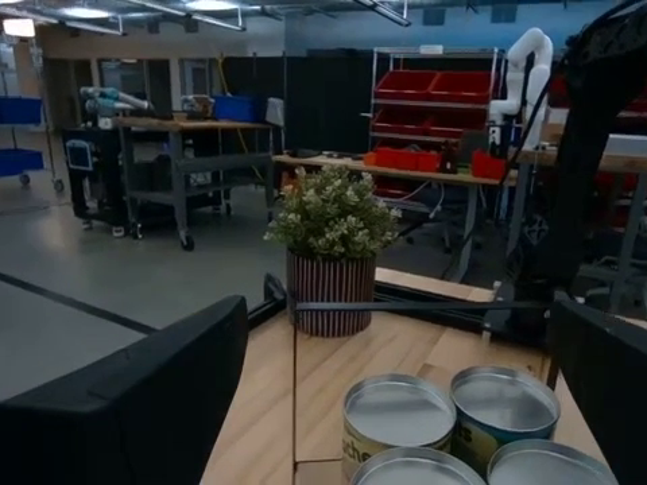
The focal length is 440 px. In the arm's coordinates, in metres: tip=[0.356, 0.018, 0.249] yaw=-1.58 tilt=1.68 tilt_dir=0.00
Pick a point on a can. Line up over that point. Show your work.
Can: at (398, 410)
Going straight down, the gripper lands: below the picture
Gap right in the picture ≈ 0.017 m
Gap up in the picture ≈ 0.131 m
Picture right, in the arm's axes = (cos(yaw), sin(yaw)) = (cos(-1.58), sin(-1.58)) = (-0.009, -1.000)
Picture up, in the arm's axes = (-sin(yaw), cos(yaw)) = (1.000, -0.009)
Move = gap right · picture right + gap up · picture up = 0.017 · (-0.009, -1.000) + 0.131 · (1.000, -0.009) = (0.131, -0.018) m
Target = tip + move = (0.356, 0.018) + (0.131, -0.018) = (0.487, 0.000) m
Distance to move = √(0.131² + (-0.018)²) = 0.132 m
Lined up already (within 0.02 m)? 0.132 ≥ 0.02, so no
